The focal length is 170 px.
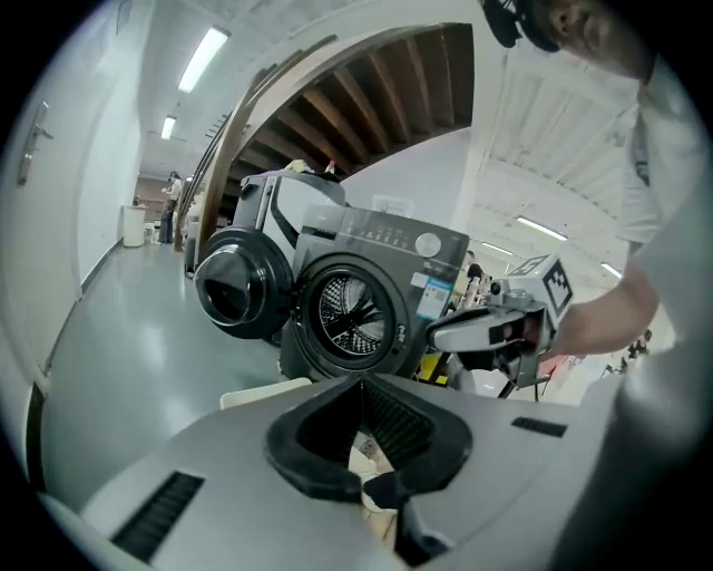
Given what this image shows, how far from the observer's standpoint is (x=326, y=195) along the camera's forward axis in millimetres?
880

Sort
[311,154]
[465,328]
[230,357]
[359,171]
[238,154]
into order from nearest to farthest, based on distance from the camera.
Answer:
[465,328], [230,357], [238,154], [311,154], [359,171]

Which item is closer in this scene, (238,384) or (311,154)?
(238,384)

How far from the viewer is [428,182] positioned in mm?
1659

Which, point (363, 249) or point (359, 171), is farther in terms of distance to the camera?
point (359, 171)

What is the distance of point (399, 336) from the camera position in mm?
491

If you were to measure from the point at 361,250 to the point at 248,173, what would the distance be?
1927 mm

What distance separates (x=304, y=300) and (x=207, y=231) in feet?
4.780

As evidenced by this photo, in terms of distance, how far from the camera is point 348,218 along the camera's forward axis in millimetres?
529

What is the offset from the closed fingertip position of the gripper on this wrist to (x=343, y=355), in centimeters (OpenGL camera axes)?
(-6.2, -22.8, -54.0)

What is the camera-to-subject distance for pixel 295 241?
2.787 feet

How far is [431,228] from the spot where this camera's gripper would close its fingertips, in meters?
0.422

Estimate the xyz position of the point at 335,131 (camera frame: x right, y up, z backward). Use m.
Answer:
(-0.207, 1.515, -1.290)

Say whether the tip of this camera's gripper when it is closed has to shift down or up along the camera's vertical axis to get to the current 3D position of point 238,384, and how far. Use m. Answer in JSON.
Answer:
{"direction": "down", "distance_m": 0.418}

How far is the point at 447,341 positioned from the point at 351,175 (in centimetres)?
237.8

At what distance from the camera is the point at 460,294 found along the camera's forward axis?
90.8cm

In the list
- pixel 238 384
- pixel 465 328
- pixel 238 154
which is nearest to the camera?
pixel 465 328

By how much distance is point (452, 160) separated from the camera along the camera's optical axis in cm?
150.1

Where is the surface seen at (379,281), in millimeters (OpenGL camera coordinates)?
(68, 13, -508)

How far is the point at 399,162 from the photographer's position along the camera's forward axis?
1726mm

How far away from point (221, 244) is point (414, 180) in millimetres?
1987

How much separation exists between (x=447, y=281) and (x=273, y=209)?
92.7 cm

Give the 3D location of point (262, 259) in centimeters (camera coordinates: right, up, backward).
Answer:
(-35.3, 9.9, -57.4)

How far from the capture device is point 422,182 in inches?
66.21

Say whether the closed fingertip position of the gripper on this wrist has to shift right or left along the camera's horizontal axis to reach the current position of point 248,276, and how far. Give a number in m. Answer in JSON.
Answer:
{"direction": "left", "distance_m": 0.384}

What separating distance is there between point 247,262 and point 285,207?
17.64 inches
